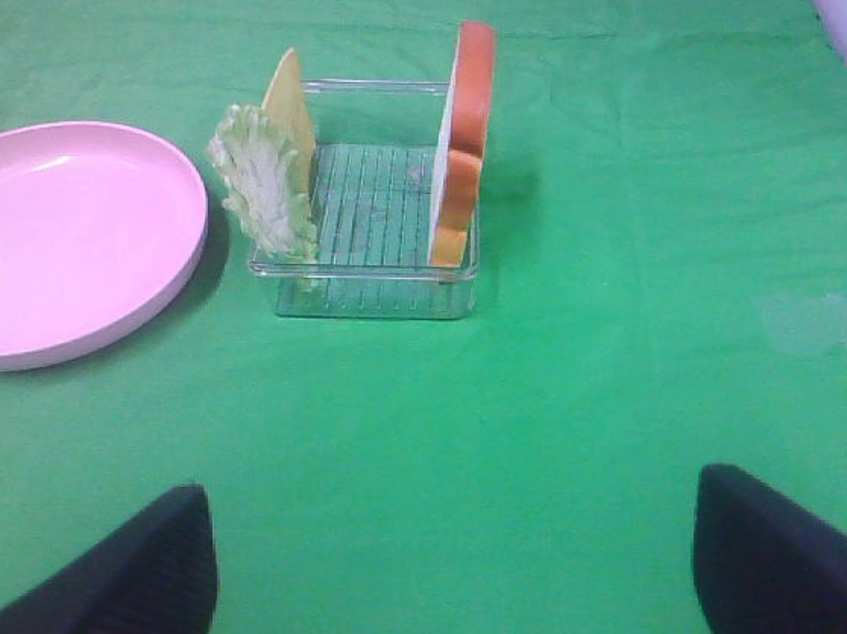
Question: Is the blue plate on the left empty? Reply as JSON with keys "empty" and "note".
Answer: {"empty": true, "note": "The visible part of the plate is empty, but it is pink, not blue."}

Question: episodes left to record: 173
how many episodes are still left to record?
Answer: 173 episodes

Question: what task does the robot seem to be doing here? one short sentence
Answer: It looks like a sandwich-making task, likely moving the ingredients to the plate.

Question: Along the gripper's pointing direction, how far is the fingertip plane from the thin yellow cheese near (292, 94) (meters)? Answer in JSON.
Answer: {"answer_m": 0.437}

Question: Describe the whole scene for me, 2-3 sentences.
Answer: A clear ribbed rack or bin sits on a green cloth, holding a leafy lettuce piece and a thin yellow slice on the left and a bread slice on the right. A round pink plate is partly in view at the left edge. Two dark, blurry gripper fingers show at the bottom corners.

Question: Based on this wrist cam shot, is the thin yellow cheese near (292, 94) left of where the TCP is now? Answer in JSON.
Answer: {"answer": true}

